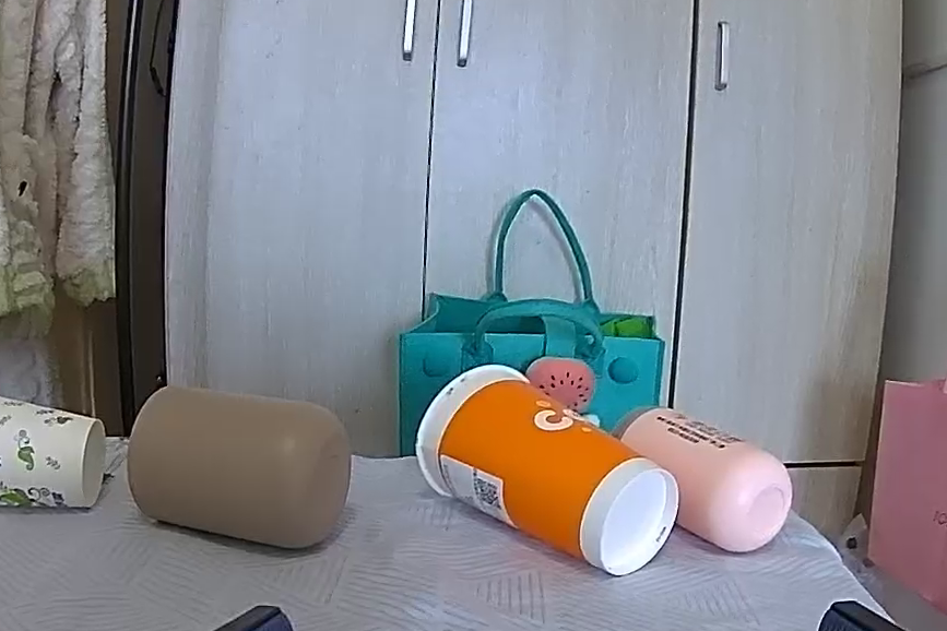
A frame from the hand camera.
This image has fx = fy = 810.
Does moving the pink bottle at <734, 487> leftward, as the camera sees it, eat into the gap between it and the orange cup? Answer: yes
Looking at a see-through print of this image from the printed side, is the orange cup to the right or left of the pink bottle at <734, 487>? Answer: left
